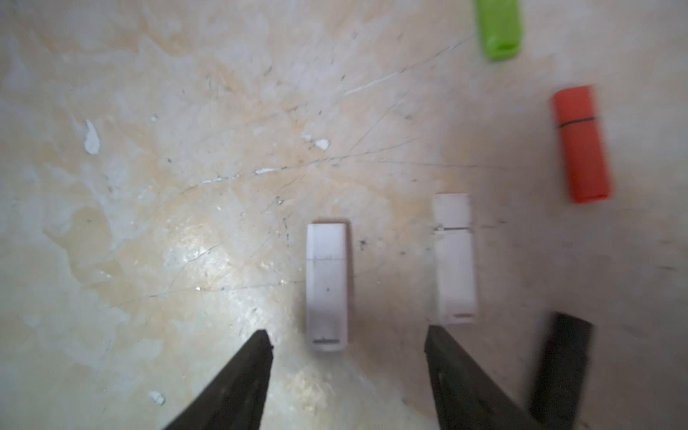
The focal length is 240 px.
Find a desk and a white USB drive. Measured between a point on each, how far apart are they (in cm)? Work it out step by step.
Desk: at (148, 223), depth: about 12.3 cm
White USB drive: at (327, 287), depth: about 12.1 cm
Offset in the image plane: about 9.7 cm
Depth offset = 12.3 - 12.1 = 0.2 cm
Straight-line distance = sqrt(offset in the image plane^2 + depth offset^2) = sqrt(9.7^2 + 0.2^2) = 9.7 cm
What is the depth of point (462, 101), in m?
0.131
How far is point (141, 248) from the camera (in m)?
0.123
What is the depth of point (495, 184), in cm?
12.9
